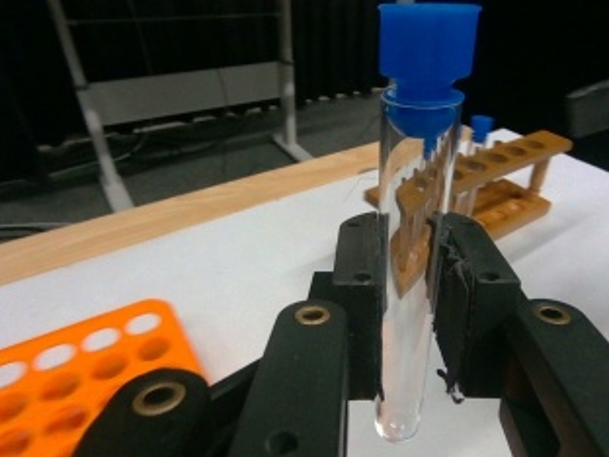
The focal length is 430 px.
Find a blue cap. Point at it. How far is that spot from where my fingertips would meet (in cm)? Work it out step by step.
Where the fingertips would meet: at (403, 263), depth ≈ 11.4 cm
Blue cap: at (428, 30), depth ≈ 5.6 cm
Forward = object depth - fingertip depth = 5.6 - 11.4 = -5.8 cm
Right of the fingertips ≈ -0.1 cm
Down from the fingertips ≈ -3.5 cm
Distance = √(forward² + right² + down²) = √((-5.8)² + (-0.1)² + (-3.5)²) = 6.8 cm
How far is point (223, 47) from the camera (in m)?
1.973
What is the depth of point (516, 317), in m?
0.072
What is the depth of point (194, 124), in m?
2.149
